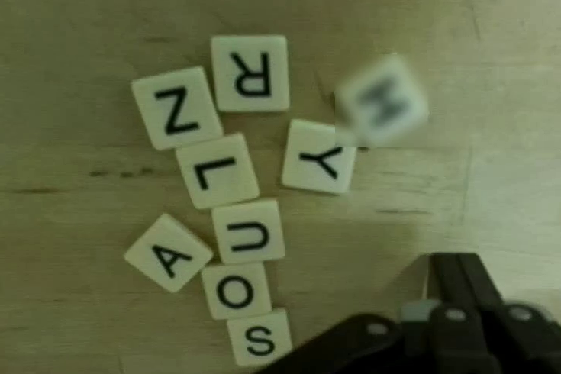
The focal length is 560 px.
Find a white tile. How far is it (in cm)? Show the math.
Position in the image: (172, 95)
Edges: (168, 72), (186, 144)
Apparent size = √((186 - 168)² + (144 - 72)²) = 74 px
Real size ≈ 1.8 cm
Depth = focal length · real size / apparent size = 560 · 1.8 / 74 = 13.6 cm
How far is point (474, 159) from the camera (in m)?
0.160
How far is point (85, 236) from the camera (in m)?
0.163
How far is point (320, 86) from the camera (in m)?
0.148
